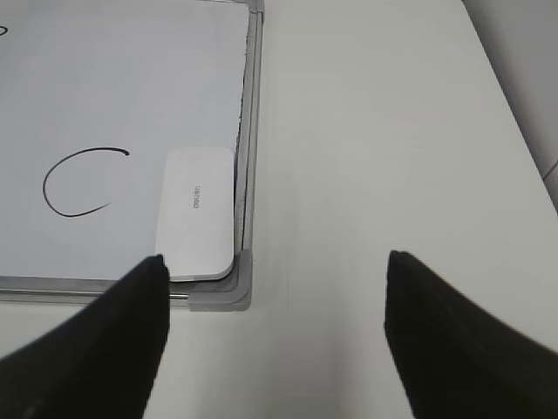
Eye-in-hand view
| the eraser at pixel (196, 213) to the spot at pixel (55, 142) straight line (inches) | 7 |
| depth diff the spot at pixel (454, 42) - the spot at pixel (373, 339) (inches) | 9 |
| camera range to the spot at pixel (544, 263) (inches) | 15 |
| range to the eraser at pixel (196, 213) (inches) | 14 |
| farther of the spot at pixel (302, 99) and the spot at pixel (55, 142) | spot at pixel (302, 99) |
